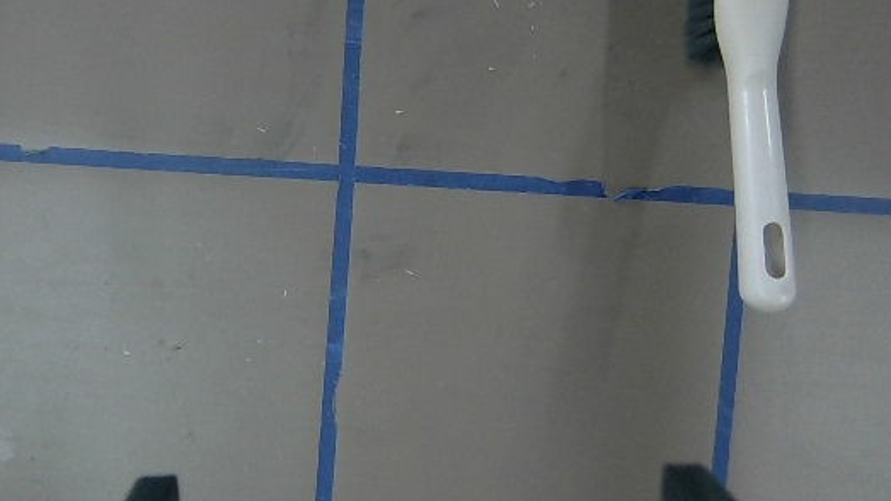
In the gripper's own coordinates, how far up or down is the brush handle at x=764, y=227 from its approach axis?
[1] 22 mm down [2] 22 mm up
[2]
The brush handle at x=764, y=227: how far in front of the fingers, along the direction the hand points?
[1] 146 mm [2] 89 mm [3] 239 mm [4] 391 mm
[3]
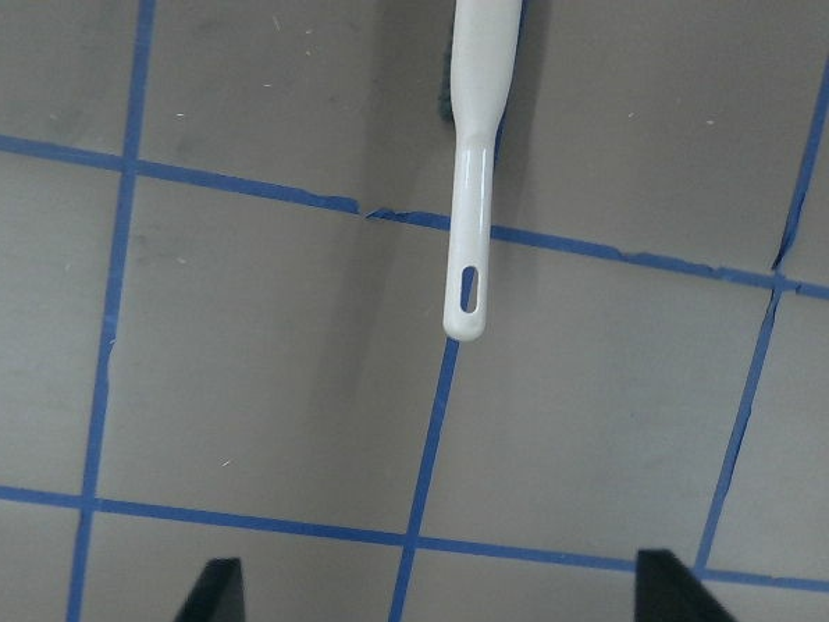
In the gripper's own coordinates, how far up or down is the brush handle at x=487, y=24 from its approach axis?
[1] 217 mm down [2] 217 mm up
[2]
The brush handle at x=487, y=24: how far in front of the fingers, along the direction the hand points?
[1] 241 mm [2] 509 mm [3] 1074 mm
[1]
